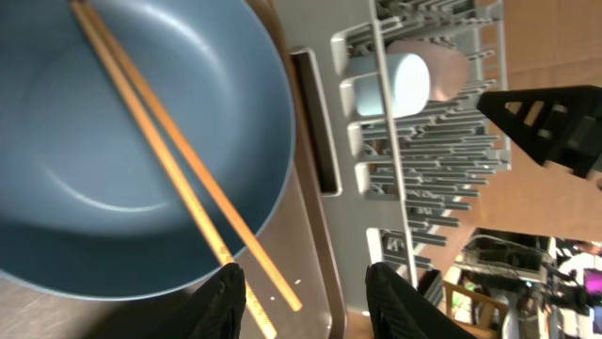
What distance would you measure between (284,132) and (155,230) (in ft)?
0.39

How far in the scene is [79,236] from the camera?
17.8 cm

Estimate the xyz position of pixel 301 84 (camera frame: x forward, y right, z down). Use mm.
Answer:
(308, -2, -87)

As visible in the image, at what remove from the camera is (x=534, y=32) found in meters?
0.66

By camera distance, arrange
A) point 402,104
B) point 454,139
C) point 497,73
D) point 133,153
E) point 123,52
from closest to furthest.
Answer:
1. point 123,52
2. point 133,153
3. point 402,104
4. point 454,139
5. point 497,73

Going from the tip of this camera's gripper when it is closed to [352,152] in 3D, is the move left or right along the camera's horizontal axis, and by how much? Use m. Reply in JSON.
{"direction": "right", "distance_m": 0.048}

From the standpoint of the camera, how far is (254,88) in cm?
24.4

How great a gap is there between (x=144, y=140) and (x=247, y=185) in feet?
0.27

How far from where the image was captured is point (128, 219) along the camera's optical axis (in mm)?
202

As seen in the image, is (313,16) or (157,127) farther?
(313,16)

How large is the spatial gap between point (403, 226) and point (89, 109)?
0.26m

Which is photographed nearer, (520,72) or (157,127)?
(157,127)

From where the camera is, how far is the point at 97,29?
7.03 inches

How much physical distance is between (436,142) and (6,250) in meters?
0.47

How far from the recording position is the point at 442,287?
58.4 centimetres

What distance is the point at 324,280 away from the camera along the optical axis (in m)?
0.35

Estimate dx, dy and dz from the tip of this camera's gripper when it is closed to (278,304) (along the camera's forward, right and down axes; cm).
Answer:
(20.9, -2.4, 10.0)

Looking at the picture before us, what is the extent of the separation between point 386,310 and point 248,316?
23.6cm

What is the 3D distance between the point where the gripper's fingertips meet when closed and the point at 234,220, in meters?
0.12

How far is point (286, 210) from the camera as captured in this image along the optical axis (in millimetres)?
310

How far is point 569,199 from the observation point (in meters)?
0.70

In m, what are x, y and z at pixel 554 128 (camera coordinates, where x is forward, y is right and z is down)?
(0.242, 0.201, -0.033)

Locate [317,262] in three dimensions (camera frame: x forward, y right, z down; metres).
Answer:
(0.342, 0.016, 0.103)

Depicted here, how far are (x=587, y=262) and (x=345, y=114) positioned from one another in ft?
8.50

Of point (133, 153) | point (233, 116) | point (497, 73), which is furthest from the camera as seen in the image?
point (497, 73)

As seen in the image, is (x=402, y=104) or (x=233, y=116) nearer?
(x=233, y=116)

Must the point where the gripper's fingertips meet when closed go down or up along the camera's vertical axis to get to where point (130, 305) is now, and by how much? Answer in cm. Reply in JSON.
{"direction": "down", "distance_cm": 5.9}
